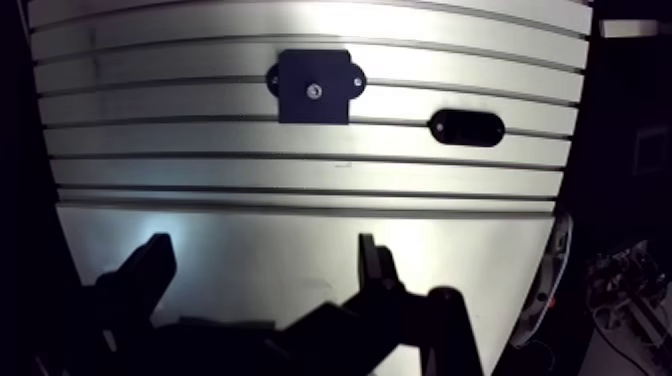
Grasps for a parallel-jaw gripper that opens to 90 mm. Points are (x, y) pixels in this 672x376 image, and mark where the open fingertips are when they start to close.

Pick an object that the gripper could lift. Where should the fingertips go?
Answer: [[274, 83], [356, 85]]

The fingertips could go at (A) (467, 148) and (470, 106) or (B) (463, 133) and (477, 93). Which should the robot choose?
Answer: A

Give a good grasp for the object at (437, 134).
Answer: [[469, 97], [471, 157]]

